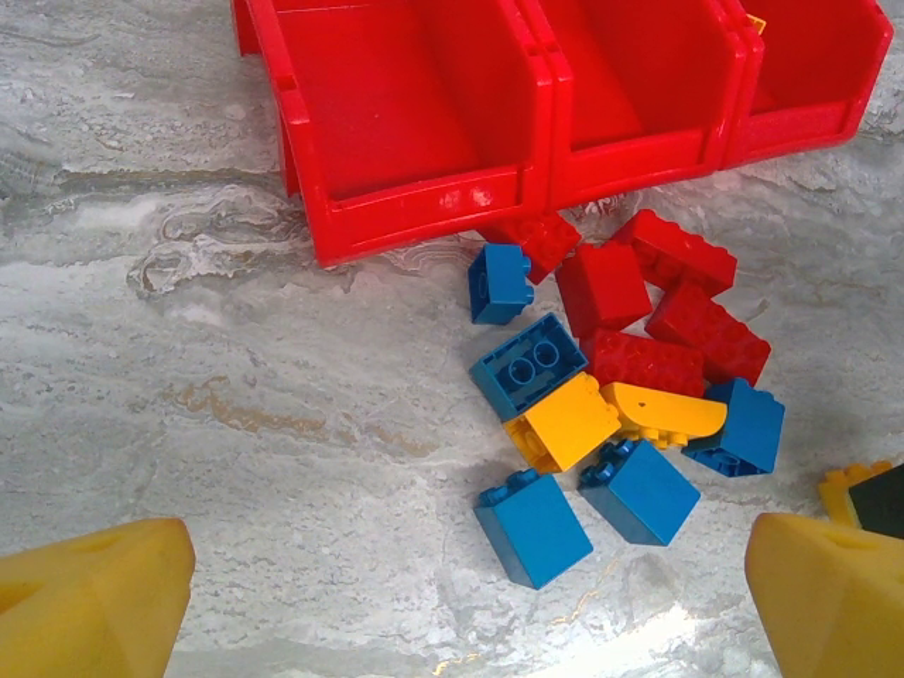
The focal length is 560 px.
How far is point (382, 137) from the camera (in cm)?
30.8
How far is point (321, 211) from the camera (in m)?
0.236
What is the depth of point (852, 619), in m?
0.069
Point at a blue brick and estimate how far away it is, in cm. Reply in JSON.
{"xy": [742, 448], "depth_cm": 27.2}
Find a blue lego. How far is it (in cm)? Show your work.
Location: (644, 497)
Edges: (600, 453), (677, 530)
Apparent size = sqrt((677 - 600)^2 + (530 - 453)^2) = 109 px
Actual size: about 4.9 cm
Distance from the camera = focal length * actual size / apparent size = 560 * 4.9 / 109 = 25.2 cm
